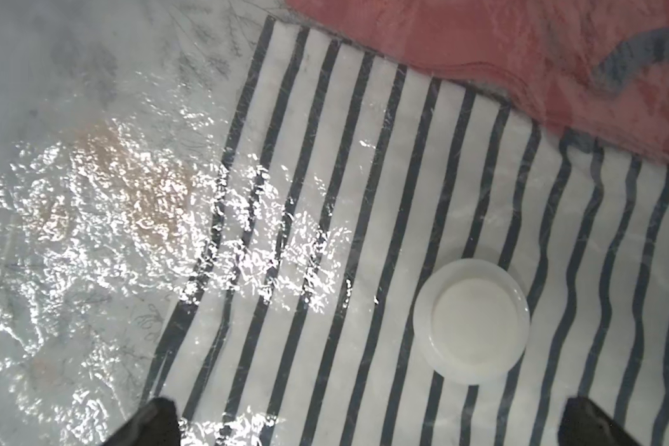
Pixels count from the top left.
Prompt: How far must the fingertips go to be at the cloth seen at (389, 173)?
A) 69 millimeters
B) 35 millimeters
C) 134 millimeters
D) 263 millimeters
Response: C

